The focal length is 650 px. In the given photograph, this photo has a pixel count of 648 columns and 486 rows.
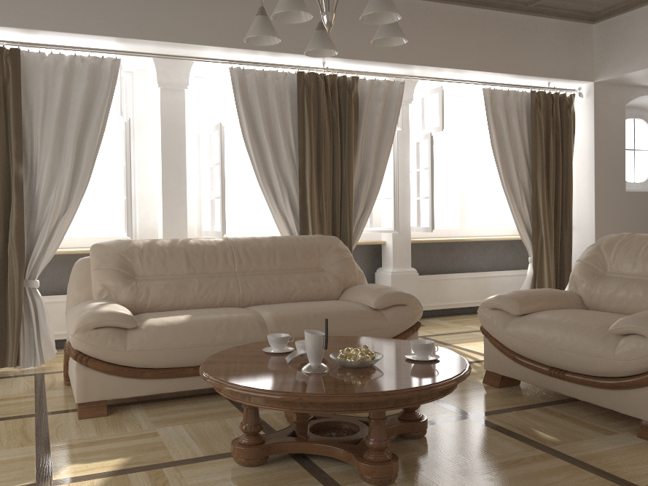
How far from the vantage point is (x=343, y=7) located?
5.16 meters

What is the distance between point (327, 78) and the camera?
5.21m

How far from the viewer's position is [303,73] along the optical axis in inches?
203

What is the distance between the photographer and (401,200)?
605 centimetres

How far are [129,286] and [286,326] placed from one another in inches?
39.0

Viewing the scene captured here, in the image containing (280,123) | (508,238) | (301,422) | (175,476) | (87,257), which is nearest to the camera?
(175,476)

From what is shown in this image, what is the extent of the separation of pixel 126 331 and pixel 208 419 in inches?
25.4

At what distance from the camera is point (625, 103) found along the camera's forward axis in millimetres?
6467

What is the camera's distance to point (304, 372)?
260 cm

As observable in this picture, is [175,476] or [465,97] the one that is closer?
[175,476]

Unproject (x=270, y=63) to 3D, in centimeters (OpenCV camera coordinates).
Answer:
(-42, -140, 502)

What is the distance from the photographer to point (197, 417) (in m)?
3.31

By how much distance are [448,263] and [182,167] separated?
9.81ft

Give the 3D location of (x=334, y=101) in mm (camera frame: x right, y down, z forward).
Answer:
(89, -1158, 5276)

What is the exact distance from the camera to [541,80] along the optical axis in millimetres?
6174

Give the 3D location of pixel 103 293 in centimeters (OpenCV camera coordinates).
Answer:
(-132, 30, 383)

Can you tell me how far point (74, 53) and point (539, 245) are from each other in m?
4.37

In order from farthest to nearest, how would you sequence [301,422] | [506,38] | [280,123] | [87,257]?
[506,38], [280,123], [87,257], [301,422]

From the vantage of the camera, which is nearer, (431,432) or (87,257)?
(431,432)

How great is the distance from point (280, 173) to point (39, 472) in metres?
3.12

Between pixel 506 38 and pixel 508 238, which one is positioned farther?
pixel 508 238

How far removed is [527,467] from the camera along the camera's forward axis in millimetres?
2630

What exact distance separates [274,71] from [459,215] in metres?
2.78
